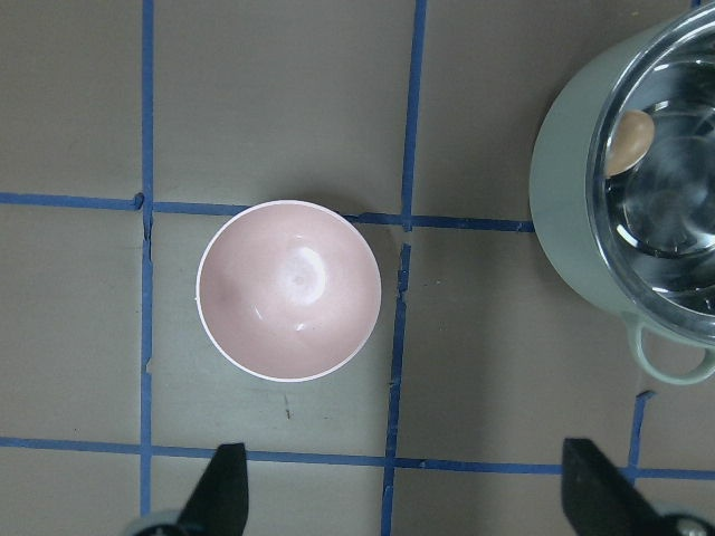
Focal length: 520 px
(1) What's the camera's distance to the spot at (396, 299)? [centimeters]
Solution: 49.0
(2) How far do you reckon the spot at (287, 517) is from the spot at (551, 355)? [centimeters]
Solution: 30.5
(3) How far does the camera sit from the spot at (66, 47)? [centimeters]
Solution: 45.9
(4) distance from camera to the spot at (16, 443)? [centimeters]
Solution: 50.7
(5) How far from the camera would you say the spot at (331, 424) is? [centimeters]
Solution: 50.5
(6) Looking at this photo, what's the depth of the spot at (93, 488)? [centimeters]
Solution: 51.3
